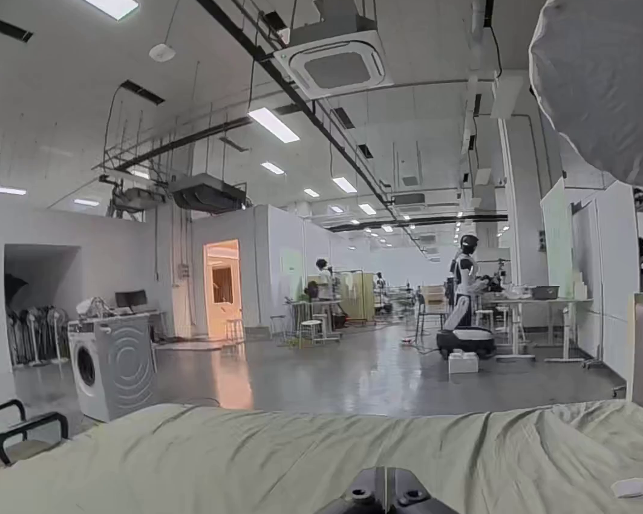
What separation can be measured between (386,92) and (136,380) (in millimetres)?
6705

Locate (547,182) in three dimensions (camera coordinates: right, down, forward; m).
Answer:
(3.943, -1.520, 5.221)

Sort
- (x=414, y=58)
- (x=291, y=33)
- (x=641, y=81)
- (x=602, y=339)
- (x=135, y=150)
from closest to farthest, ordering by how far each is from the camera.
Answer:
(x=641, y=81) → (x=602, y=339) → (x=291, y=33) → (x=414, y=58) → (x=135, y=150)

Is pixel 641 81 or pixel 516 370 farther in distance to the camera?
pixel 516 370

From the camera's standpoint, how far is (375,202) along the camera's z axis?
8.111 metres

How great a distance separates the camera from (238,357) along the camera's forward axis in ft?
17.689

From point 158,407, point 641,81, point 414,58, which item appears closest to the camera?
point 641,81

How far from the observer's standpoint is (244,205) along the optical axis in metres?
8.216

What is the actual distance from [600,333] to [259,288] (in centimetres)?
653.8

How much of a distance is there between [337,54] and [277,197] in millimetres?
5741

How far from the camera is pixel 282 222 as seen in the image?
26.647 ft

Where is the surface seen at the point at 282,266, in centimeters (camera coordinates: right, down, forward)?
(-89.0, 20.0, 790.7)

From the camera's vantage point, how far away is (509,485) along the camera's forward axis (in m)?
0.518

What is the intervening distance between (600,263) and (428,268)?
4551 millimetres

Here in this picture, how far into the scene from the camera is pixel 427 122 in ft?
24.273

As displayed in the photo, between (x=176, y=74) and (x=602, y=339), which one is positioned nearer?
(x=602, y=339)

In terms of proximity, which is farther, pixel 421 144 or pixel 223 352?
pixel 421 144

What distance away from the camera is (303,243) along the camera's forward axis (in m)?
8.436

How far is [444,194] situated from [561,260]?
4.634m

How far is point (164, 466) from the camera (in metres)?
0.762

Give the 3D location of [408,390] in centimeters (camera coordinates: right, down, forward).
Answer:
(78.4, 122.2, 290.0)

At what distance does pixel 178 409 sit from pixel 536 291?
3614 millimetres

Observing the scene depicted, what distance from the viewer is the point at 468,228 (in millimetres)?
7069
